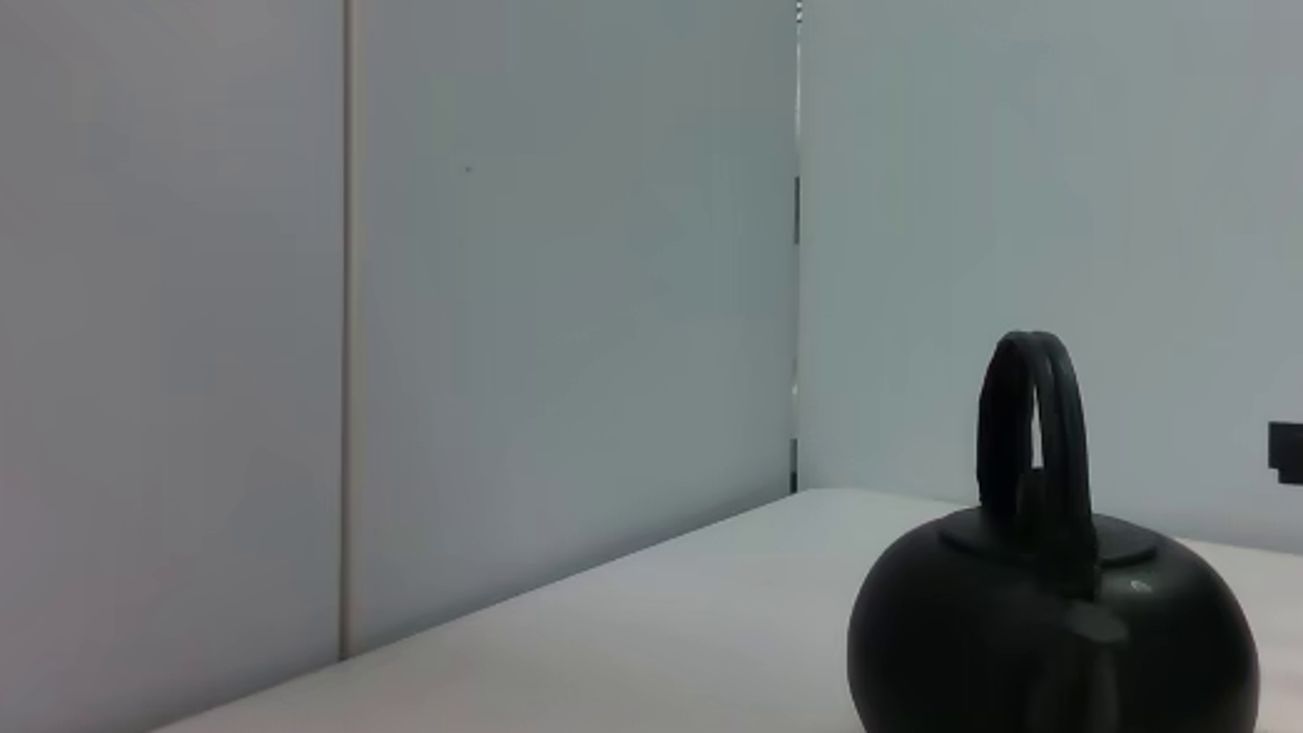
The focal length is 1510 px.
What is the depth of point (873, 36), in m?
0.967
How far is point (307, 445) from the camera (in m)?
0.641
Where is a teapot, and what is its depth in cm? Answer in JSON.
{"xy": [1050, 671], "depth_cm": 43.6}
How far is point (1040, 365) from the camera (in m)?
0.489
